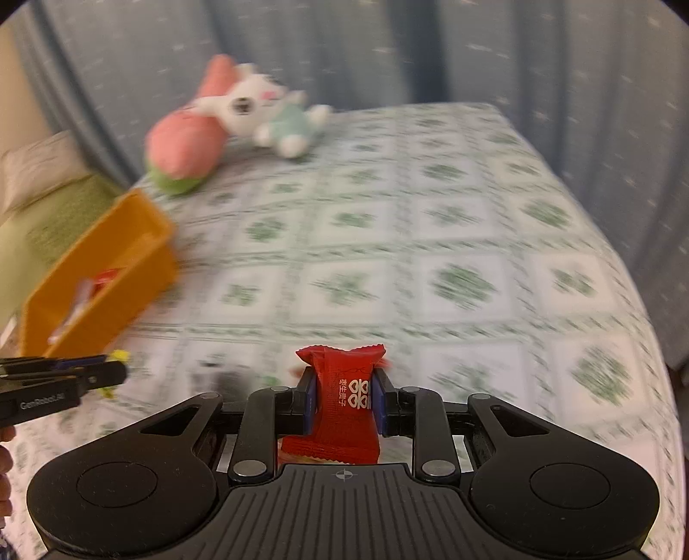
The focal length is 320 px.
[INFO] lens-to-pixel (233, 173) distance: 483 mm
[INFO] pixel (197, 374) camera distance: 252 mm
[INFO] pixel (280, 335) / pixel (262, 142) distance: 315 mm
[INFO] pixel (390, 223) camera depth: 312 mm
[INFO] 3D distance between pixel (408, 272) and pixel (197, 374): 201 mm
[INFO] pixel (262, 142) camera depth: 425 mm
